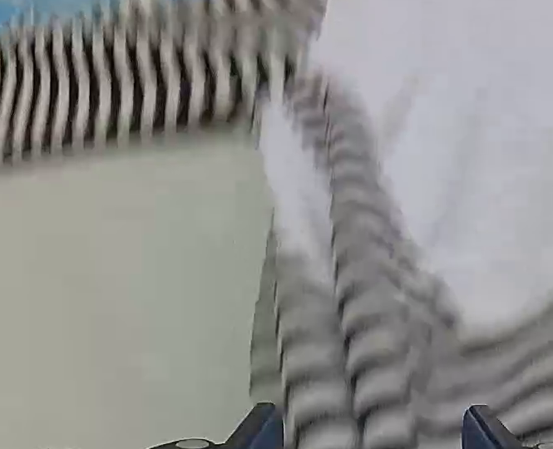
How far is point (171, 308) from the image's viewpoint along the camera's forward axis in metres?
0.264

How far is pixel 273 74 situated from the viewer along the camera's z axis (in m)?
0.360

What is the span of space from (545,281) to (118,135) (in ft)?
0.804

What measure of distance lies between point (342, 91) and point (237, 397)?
0.588 feet

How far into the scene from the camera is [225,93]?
1.174 ft

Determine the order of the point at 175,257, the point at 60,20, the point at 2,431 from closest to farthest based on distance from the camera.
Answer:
the point at 2,431 → the point at 175,257 → the point at 60,20

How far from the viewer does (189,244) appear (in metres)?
0.286

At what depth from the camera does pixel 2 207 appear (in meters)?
0.333

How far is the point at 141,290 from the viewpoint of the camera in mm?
274

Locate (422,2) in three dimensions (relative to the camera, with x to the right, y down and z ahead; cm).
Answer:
(9.4, -15.2, 39.9)

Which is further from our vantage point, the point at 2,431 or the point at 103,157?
the point at 103,157

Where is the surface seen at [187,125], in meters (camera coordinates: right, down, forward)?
(-0.051, -0.055, 0.346)

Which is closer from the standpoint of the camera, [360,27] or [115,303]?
[115,303]

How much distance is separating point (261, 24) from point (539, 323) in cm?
26.5

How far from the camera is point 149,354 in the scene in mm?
251

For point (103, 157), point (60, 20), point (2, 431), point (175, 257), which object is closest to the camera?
point (2, 431)

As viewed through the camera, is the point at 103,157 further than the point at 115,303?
Yes

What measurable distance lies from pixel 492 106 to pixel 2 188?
28.0cm

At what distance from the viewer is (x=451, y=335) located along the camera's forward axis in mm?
218

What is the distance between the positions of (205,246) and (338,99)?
109mm

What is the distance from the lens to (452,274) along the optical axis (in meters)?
0.239

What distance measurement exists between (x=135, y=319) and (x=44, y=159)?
0.468ft

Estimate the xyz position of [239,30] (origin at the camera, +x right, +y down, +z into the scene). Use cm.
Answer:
(-2.7, -12.5, 39.0)
